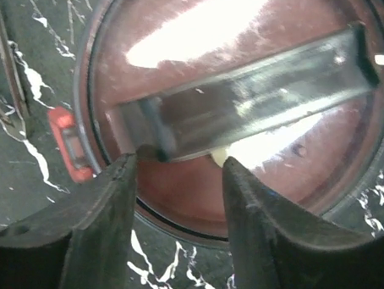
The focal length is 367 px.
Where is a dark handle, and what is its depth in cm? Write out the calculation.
Position in the image: (255, 89)
Edges: (129, 140), (369, 57)
Size in pixels = √((369 − 129)² + (140 − 57)²) = 254 px
True size ≈ 9.8 cm
Distance from the camera = focal length × true size / size in pixels = 367 × 9.8 / 254 = 14.2 cm
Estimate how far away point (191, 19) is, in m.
0.160
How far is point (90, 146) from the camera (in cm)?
15.8
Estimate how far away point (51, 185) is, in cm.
33.1
